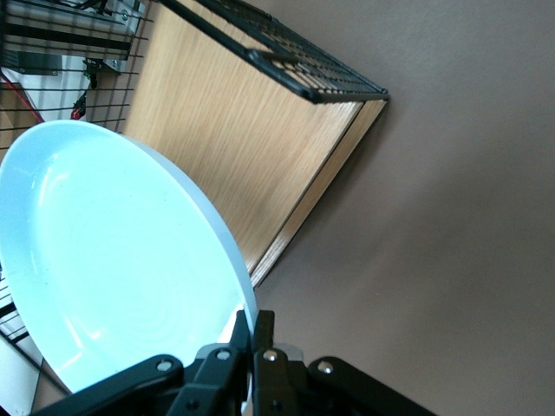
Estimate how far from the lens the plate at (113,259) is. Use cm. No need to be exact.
About 21 centimetres.
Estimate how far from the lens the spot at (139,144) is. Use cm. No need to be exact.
About 16 centimetres.
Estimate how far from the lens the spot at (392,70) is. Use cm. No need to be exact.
About 33 centimetres.
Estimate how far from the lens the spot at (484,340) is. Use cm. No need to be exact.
About 38 centimetres.
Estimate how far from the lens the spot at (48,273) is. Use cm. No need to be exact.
About 23 centimetres.
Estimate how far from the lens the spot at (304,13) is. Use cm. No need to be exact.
About 35 centimetres.
